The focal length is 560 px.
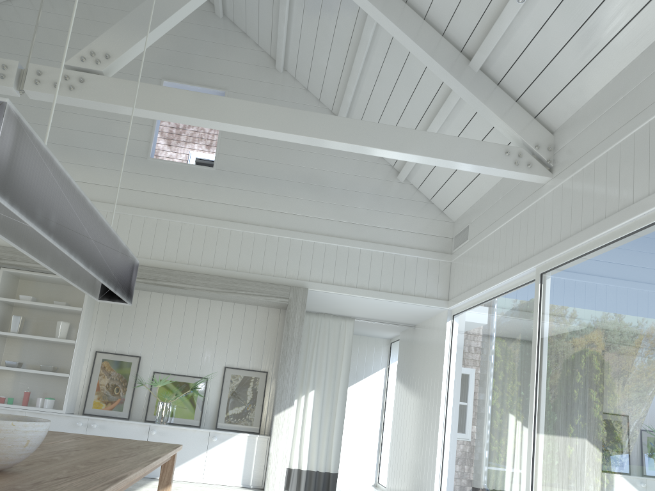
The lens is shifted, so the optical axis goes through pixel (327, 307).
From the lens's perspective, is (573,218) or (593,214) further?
(573,218)

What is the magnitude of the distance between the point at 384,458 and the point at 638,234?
664 cm

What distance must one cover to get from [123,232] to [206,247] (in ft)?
3.00

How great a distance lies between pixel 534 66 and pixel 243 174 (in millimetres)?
3433

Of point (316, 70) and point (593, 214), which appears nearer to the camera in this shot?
point (593, 214)

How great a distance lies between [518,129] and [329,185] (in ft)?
8.60

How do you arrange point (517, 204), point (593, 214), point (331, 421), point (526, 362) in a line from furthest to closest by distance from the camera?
1. point (331, 421)
2. point (517, 204)
3. point (526, 362)
4. point (593, 214)

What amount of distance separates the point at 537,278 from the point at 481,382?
138cm

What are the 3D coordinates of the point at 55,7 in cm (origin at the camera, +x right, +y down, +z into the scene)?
(-315, -347, 653)

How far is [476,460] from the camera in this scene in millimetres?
5318

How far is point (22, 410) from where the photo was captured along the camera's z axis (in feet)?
19.1

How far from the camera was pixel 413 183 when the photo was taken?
6.69 meters

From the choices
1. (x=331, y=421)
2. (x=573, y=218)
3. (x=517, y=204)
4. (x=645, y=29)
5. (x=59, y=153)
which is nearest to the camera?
(x=645, y=29)

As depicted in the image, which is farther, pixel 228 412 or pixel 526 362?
pixel 228 412

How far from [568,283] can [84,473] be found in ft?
11.0

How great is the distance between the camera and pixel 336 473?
24.3 ft

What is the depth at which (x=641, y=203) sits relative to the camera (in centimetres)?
327

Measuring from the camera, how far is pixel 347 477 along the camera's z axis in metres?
9.10

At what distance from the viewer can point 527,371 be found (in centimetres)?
456

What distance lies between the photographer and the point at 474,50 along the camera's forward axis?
14.5 feet

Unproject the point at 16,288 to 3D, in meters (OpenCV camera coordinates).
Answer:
(-3.53, -0.21, 6.40)

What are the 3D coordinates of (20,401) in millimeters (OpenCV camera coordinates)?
(-3400, 1038, 6238)

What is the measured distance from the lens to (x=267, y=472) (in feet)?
19.3
